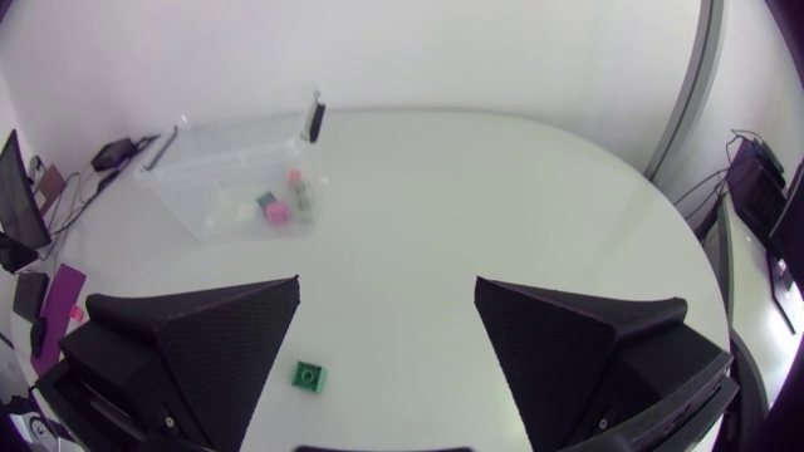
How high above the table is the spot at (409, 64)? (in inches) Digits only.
4.7

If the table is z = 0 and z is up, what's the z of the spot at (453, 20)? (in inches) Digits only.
9.2

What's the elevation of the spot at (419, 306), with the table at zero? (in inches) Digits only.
0.0

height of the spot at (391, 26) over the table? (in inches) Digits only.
8.5

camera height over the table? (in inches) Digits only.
13.1

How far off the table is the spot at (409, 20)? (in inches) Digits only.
9.1

